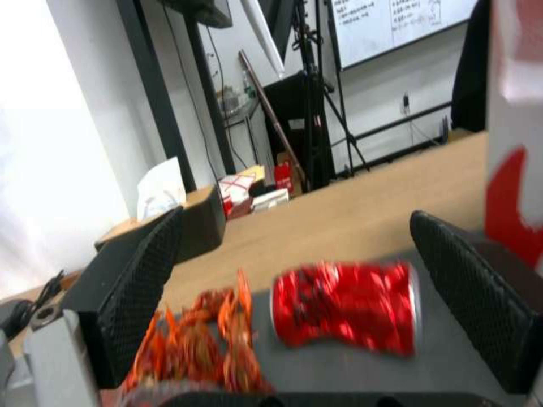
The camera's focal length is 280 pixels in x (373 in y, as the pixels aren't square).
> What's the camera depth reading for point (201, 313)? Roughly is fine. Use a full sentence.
The depth at point (201, 313) is 36 centimetres.
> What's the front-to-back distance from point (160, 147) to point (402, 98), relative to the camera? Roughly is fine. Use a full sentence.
Along the optical axis, point (402, 98) is offset behind point (160, 147) by 161 centimetres.
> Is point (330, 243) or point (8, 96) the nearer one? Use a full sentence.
Point (330, 243) and point (8, 96) differ in depth, and the closer of them is point (330, 243).
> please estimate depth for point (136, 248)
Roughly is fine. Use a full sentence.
From the lens, point (136, 248) is about 9 centimetres away.
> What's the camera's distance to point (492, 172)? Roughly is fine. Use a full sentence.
The photo places point (492, 172) at a depth of 28 centimetres.
